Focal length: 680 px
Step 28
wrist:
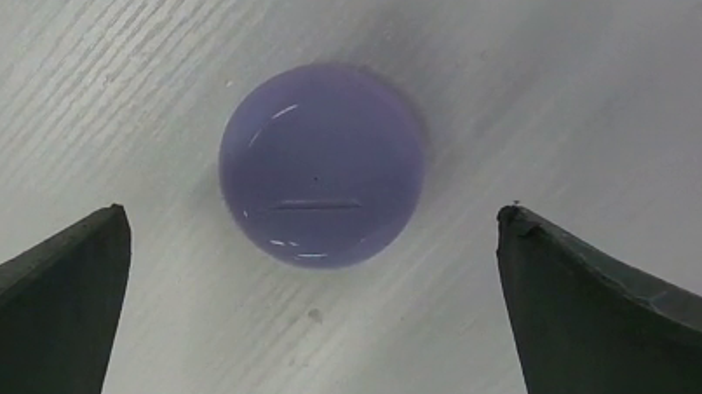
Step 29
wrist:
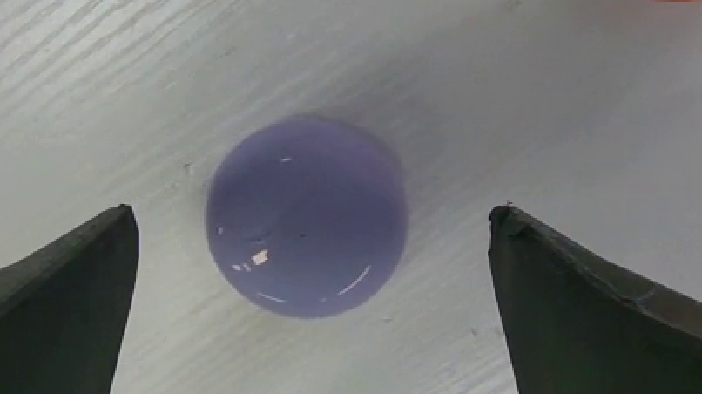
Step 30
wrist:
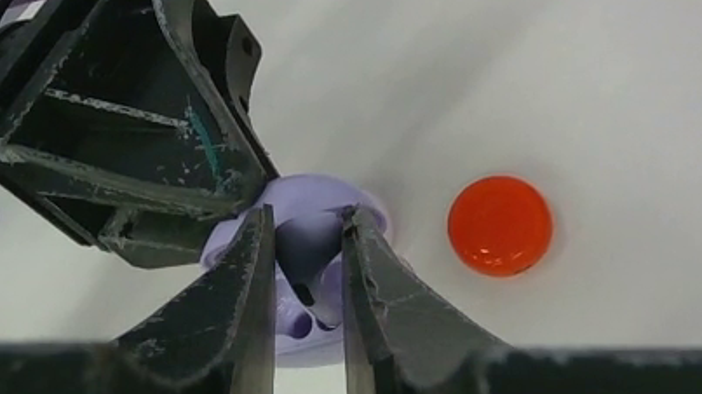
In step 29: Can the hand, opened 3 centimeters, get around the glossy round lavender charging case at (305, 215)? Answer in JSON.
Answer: {"value": false}
